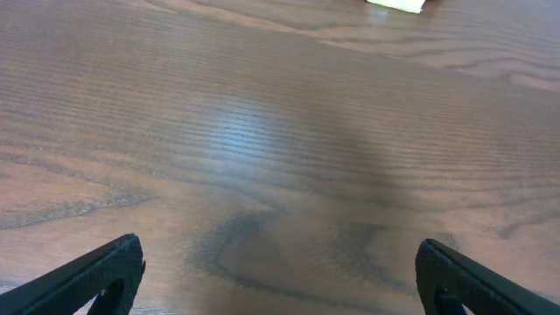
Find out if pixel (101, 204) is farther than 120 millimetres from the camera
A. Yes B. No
A
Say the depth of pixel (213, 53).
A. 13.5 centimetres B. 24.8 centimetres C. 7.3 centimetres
B
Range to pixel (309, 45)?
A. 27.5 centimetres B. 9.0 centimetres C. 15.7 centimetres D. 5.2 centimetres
A
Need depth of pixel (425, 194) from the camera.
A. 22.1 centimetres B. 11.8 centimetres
A
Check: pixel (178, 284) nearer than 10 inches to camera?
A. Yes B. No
A
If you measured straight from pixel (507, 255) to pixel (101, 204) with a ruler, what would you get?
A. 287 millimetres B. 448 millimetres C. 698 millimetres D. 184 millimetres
A
